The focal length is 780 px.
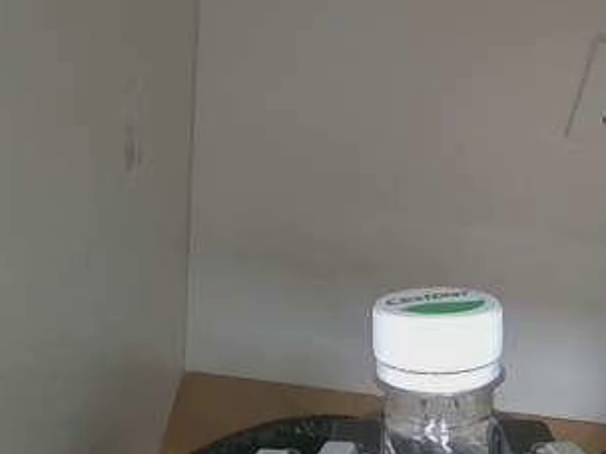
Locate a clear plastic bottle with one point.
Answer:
(435, 371)

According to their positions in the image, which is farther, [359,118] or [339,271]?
[339,271]

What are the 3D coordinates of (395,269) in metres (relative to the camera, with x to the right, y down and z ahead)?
(0.077, 0.035, 0.636)

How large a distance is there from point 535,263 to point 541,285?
2.2cm

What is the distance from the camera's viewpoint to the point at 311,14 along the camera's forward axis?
54.5cm

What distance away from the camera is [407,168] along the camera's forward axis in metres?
0.590

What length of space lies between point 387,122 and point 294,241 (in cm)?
12.5

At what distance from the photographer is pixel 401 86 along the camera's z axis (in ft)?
1.844

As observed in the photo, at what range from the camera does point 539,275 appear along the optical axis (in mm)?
624

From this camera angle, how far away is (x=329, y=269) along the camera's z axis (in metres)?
0.641

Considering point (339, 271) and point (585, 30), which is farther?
point (339, 271)

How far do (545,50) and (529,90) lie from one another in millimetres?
30

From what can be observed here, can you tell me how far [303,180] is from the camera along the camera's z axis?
0.603 meters

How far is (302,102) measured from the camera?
0.575m

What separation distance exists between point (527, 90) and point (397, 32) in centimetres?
10.3

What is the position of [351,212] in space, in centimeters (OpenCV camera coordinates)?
(3.9, -1.1, 61.2)

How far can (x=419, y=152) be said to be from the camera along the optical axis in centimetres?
58.4
